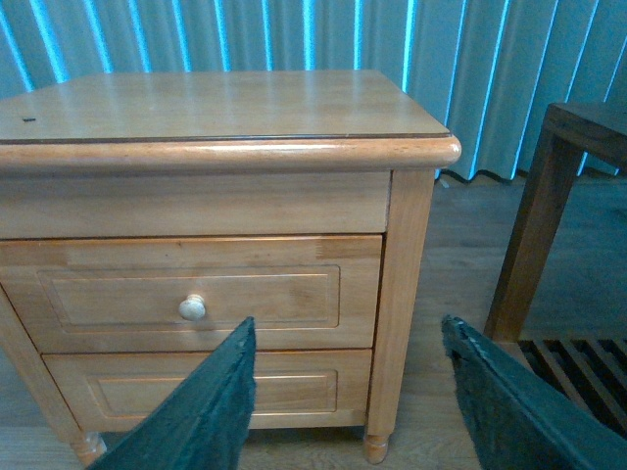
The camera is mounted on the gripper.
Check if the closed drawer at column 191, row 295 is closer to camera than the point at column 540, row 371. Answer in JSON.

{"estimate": true}

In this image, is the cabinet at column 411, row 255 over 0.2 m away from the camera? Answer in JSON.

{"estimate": true}

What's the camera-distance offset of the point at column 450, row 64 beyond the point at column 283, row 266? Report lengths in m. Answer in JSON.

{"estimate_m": 0.789}

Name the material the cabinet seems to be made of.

Light-coloured wood

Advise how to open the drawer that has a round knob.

Grip the round knob firmly and pull it straight outward, away from the cabinet.

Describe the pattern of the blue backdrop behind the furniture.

It has vertical ridges or folds running from top to bottom.

